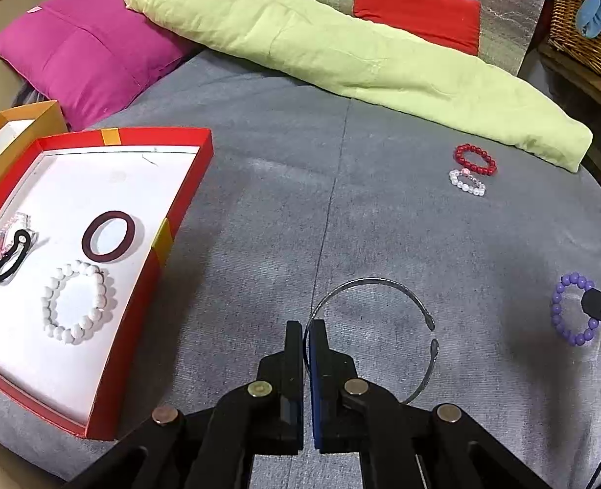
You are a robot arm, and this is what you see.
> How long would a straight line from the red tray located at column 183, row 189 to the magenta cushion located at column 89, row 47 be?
approx. 36.0 cm
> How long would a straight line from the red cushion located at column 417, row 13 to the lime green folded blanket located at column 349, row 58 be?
approx. 57.5 cm
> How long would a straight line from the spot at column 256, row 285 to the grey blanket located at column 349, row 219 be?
approx. 9.9 cm
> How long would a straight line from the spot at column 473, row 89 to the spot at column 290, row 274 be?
approx. 46.8 cm
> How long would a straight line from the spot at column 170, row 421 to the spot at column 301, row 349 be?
approx. 5.1 cm
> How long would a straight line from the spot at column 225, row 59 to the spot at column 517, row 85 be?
approx. 54.1 cm
